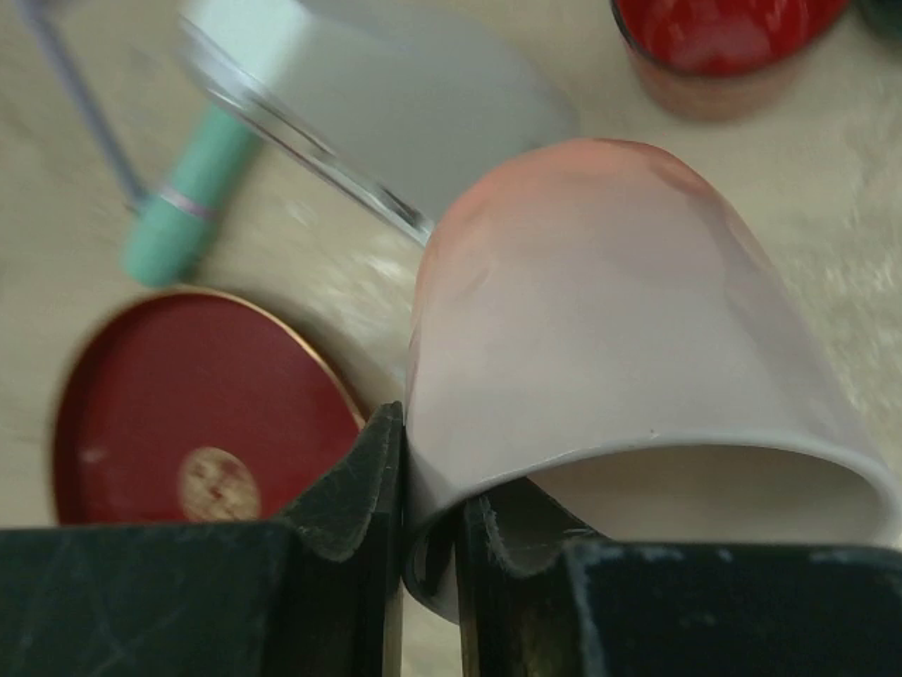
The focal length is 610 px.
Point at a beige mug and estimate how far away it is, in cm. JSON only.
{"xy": [622, 380], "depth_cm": 9.7}
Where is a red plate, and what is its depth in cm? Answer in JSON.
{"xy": [207, 416], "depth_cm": 44.0}
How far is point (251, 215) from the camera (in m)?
0.413
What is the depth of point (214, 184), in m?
0.391
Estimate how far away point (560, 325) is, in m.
0.107
